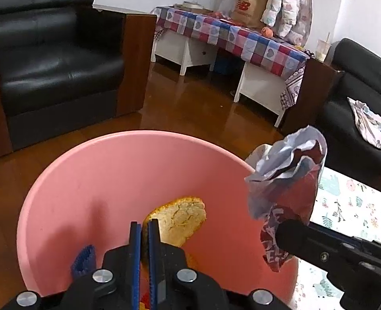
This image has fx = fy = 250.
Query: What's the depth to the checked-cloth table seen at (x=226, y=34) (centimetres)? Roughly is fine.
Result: The depth is 152 cm.
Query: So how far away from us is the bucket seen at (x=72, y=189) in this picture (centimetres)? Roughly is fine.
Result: About 21 cm from the camera.
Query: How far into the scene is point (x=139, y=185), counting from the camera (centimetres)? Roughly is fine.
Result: Approximately 28 cm.
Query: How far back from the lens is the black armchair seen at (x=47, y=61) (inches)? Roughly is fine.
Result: Somewhere near 32 in.
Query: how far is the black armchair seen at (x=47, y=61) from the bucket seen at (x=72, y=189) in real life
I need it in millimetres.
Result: Close to 868 mm.
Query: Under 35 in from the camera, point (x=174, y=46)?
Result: no
